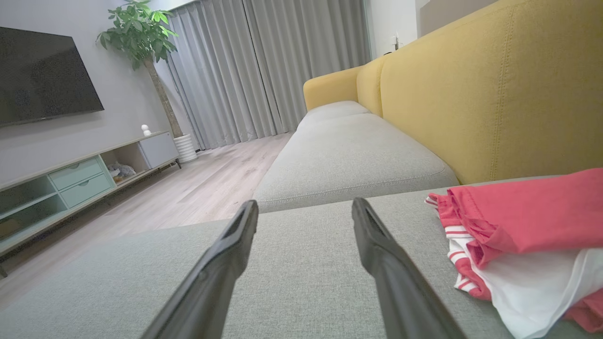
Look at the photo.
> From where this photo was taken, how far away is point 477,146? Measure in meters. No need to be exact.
0.51
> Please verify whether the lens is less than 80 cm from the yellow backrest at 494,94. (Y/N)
Y
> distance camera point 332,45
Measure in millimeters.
3184
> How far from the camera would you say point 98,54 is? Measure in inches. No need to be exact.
93
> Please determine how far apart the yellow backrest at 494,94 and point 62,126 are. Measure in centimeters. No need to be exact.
293
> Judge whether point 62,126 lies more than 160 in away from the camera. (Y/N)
N
